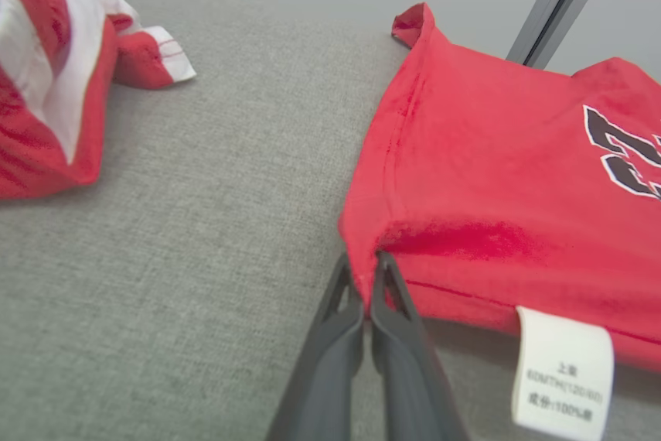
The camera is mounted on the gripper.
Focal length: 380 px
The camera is 11.8 cm above the work surface.
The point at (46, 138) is 2.7 cm above the work surface.
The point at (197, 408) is 0.0 cm above the work surface.
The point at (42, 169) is 2.0 cm above the work surface.
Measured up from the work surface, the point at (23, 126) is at 3.3 cm.
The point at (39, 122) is 3.2 cm above the work surface.
